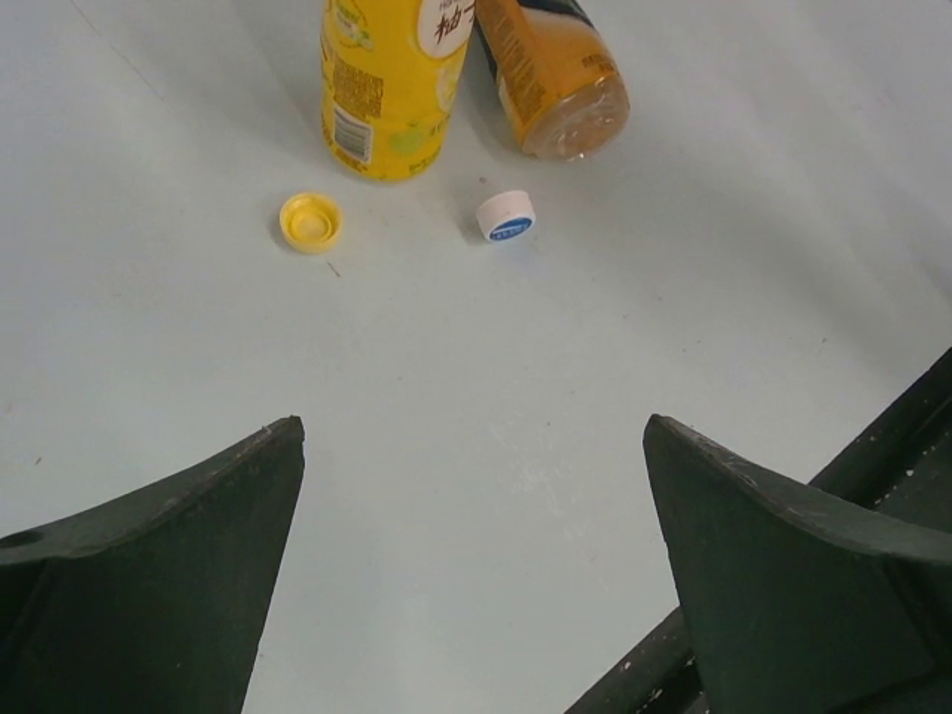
If you crop this photo a little at a time from the bottom edge, which of the yellow cap at pixel column 313, row 219 or the yellow bottle at pixel column 391, row 52 gets cut off first?
Answer: the yellow cap
One person says the yellow cap at pixel column 313, row 219 is left of the white cap at pixel column 507, row 214 in the camera view; another says right. Which word did the mistaken person use: left or right?
Answer: right
If the picture were rotated 90 degrees to the right, would the white cap at pixel column 507, row 214 sit above or below the yellow cap at pixel column 313, row 219?
Answer: below
